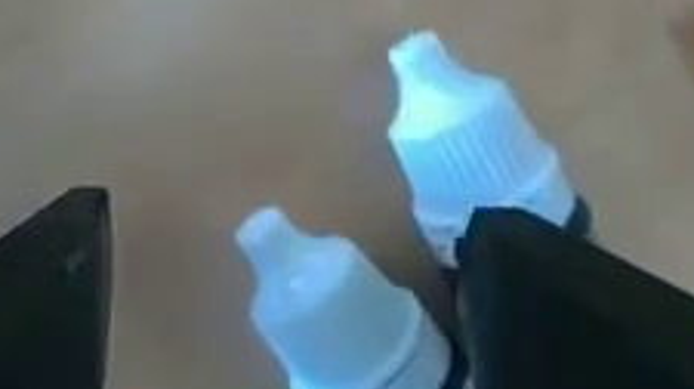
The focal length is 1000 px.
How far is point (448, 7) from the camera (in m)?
0.130
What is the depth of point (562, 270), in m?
0.085
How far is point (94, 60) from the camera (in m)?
0.119
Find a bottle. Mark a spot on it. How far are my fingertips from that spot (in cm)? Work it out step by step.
Where the fingertips would meet: at (292, 236), depth ≈ 11.0 cm
Bottle: at (476, 158), depth ≈ 11.7 cm
Forward = object depth − fingertip depth = 11.7 − 11.0 = 0.7 cm
Right of the fingertips ≈ 2.2 cm
Down from the fingertips ≈ -0.8 cm
Total distance = √(forward² + right² + down²) = √(0.7² + 2.2² + (-0.8)²) = 2.4 cm
